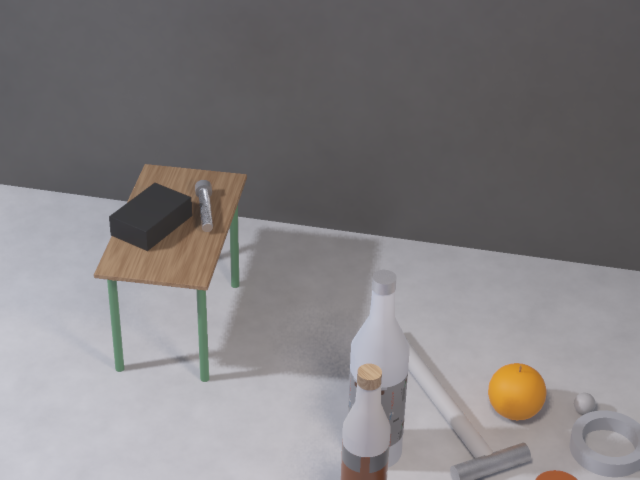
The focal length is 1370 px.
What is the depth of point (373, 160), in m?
2.20
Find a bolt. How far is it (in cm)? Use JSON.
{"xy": [204, 203], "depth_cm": 197.7}
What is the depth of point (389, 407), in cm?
179.0
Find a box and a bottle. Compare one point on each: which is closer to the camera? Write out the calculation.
Box: pixel (150, 216), depth: about 192.3 cm
Bottle: pixel (366, 430), depth: about 169.6 cm
Comparison: 169.6 < 192.3
Answer: bottle
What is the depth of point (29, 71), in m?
2.23
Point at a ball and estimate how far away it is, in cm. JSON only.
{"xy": [584, 403], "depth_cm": 193.1}
